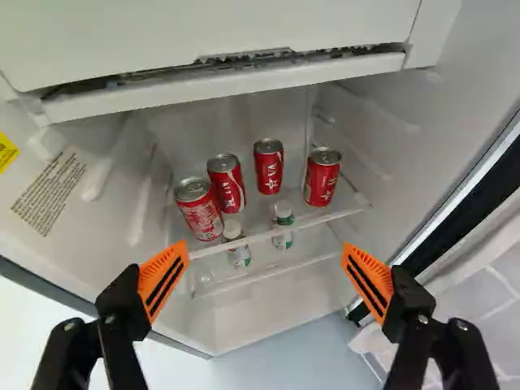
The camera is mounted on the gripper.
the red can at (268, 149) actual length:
10.9 cm
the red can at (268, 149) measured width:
5.2 cm
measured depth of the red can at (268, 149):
35.2 cm
